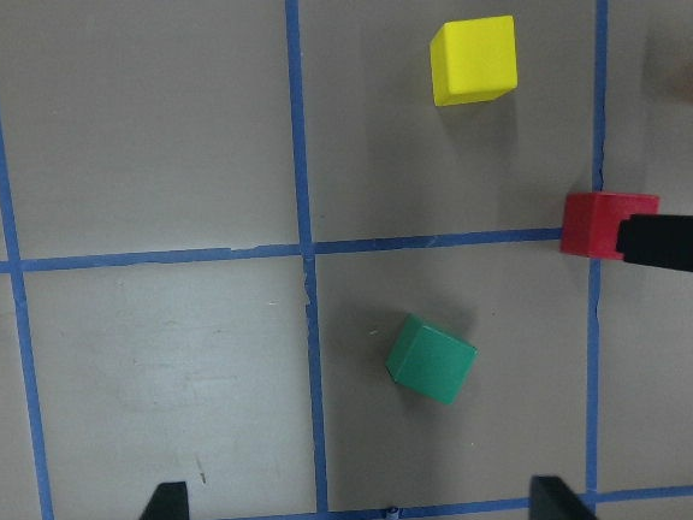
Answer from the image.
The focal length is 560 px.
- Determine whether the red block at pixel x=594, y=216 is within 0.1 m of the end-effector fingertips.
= No.
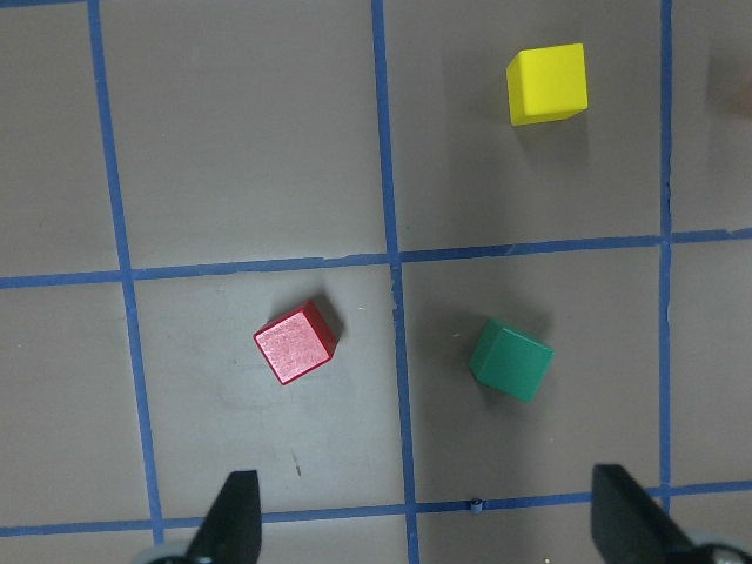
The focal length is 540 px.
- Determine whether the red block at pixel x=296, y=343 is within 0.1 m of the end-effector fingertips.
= No.
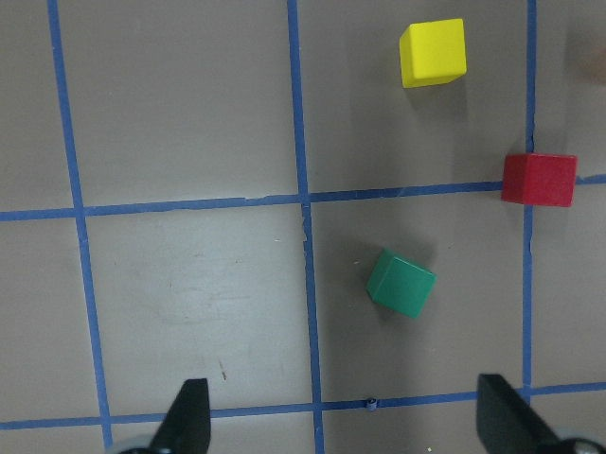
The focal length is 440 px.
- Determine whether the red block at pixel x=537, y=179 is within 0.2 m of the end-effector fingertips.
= No.
